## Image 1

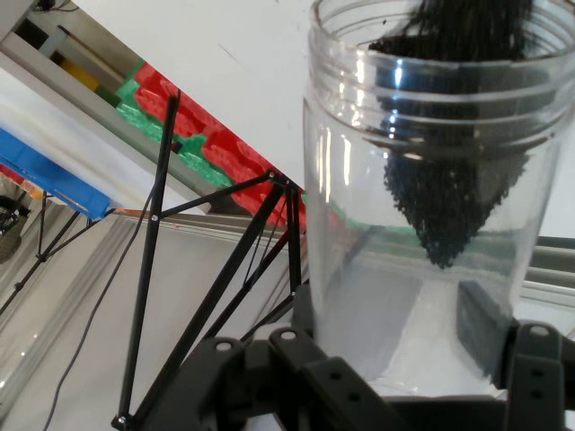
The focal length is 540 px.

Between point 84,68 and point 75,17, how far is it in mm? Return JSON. {"result_mm": 358}
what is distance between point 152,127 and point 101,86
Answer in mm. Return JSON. {"result_mm": 1830}
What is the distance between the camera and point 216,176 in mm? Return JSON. {"result_mm": 1162}
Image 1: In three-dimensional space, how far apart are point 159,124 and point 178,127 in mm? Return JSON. {"result_mm": 81}
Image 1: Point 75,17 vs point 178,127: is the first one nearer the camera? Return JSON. {"result": false}
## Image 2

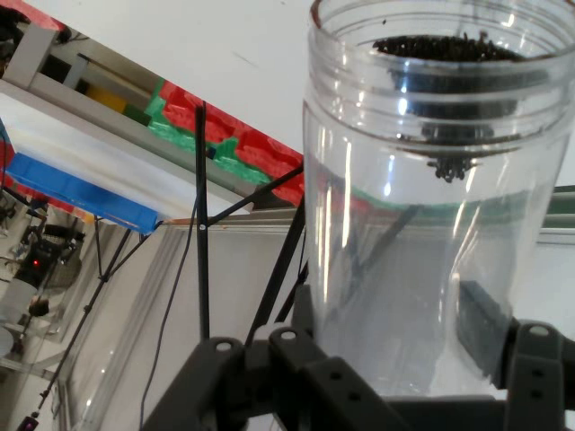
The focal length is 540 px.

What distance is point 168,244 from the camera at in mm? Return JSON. {"result_mm": 2954}
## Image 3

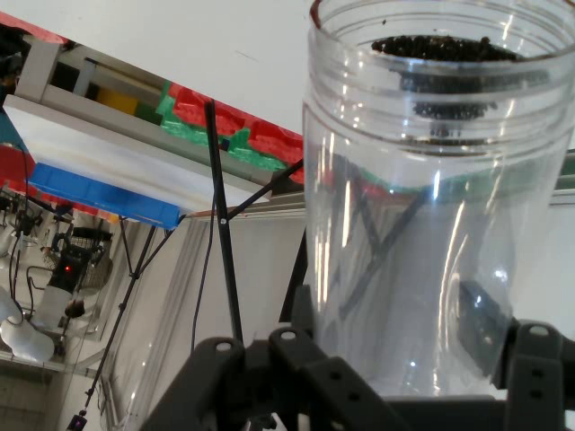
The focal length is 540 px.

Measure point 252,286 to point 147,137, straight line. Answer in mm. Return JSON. {"result_mm": 909}
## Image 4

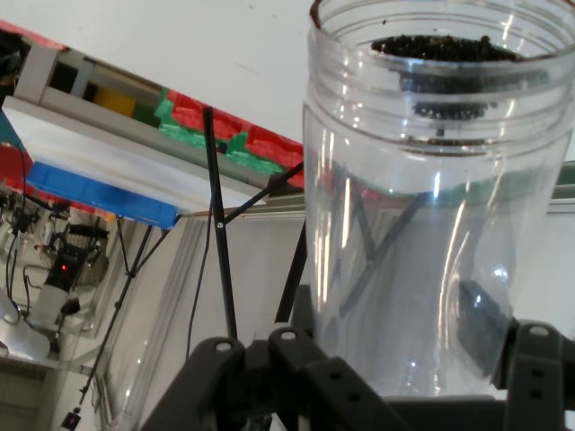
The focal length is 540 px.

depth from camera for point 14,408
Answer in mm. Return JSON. {"result_mm": 4920}
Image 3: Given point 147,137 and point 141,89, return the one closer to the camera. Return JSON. {"result": "point 147,137"}
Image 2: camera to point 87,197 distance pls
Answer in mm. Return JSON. {"result_mm": 2058}
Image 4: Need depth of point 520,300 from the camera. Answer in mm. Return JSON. {"result_mm": 809}
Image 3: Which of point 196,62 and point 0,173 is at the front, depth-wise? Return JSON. {"result": "point 196,62"}
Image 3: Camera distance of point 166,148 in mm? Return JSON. {"result_mm": 1223}
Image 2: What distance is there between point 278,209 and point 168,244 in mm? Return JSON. {"result_mm": 1485}
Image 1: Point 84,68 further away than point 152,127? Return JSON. {"result": true}
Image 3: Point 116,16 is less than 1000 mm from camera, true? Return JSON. {"result": true}
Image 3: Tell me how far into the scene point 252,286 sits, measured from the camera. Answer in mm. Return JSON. {"result_mm": 1977}
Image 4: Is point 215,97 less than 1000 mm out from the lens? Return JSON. {"result": true}
